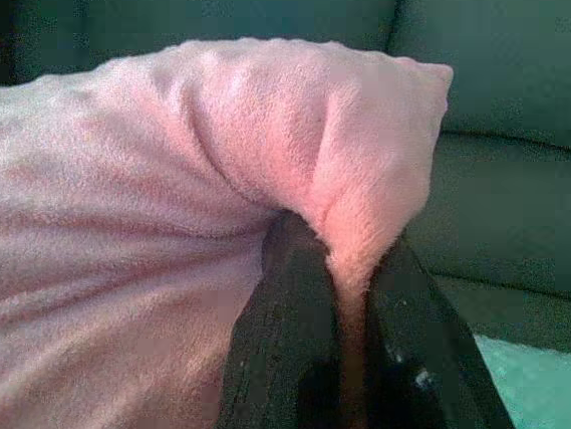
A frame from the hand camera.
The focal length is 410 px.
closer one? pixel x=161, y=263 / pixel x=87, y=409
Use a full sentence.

Comparing pixel x=161, y=263 and pixel x=87, y=409, the smaller distance from the camera belongs to pixel x=87, y=409.

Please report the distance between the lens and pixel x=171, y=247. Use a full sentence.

The distance from the camera to pixel x=171, y=247 is 9.6 centimetres.

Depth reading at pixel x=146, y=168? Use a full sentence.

The camera sees pixel x=146, y=168 at a depth of 9.4 centimetres.

